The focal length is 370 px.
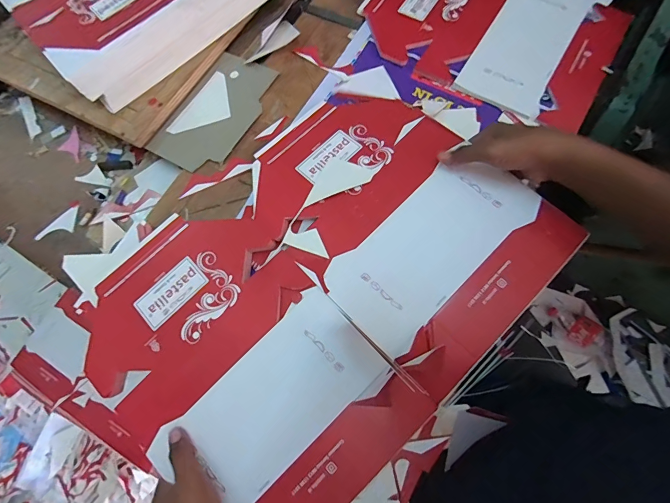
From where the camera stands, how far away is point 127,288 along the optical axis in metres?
0.47

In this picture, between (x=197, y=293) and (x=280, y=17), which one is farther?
(x=280, y=17)

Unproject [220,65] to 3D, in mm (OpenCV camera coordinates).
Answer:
(-190, -308, 610)

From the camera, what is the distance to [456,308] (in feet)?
1.38

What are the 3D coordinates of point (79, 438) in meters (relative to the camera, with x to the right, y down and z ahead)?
(-0.792, 0.578, 1.135)

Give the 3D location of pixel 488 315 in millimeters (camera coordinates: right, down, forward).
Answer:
(176, 74, 421)

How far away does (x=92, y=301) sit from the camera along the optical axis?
47.6cm

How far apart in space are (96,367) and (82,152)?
39.4 cm

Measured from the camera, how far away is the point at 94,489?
3.486 ft

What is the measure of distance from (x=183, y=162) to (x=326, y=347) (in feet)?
1.13

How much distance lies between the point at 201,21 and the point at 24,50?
334mm

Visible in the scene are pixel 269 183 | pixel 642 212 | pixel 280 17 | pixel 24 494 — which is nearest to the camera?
pixel 642 212

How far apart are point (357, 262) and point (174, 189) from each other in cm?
29.1

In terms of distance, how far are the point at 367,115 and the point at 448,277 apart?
10.30 inches

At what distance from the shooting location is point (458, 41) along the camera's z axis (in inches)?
23.24

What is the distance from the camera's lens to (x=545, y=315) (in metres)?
1.16

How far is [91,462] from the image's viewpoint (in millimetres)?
1083

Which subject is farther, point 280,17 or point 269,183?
point 280,17

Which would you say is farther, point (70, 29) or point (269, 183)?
point (70, 29)

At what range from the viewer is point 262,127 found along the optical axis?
555mm

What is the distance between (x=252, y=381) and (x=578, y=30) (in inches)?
27.71

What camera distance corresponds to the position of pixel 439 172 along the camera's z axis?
470 millimetres

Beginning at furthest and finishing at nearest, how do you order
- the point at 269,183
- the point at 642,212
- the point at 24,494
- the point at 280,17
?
the point at 24,494, the point at 280,17, the point at 269,183, the point at 642,212
